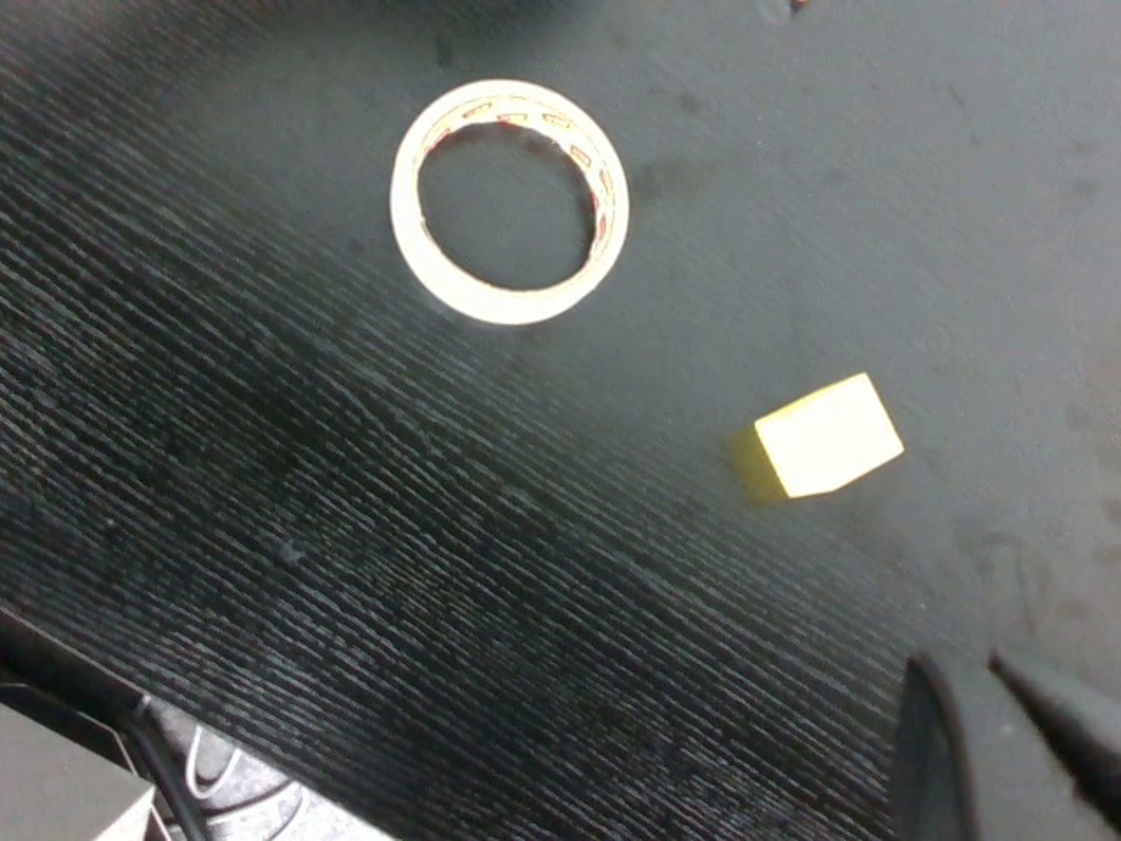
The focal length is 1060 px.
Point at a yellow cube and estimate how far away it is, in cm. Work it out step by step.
Pixel: (827, 437)
Edge pixels: (741, 483), (886, 410)
Span in pixels = √((886 − 741)² + (483 − 410)²) = 162 px
Real span ≈ 6.6 cm
Depth = focal length × real span ÷ span in pixels = 1060 × 6.6 ÷ 162 = 43.2 cm
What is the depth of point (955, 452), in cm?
48.1
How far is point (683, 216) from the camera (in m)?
0.456
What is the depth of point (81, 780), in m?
0.847
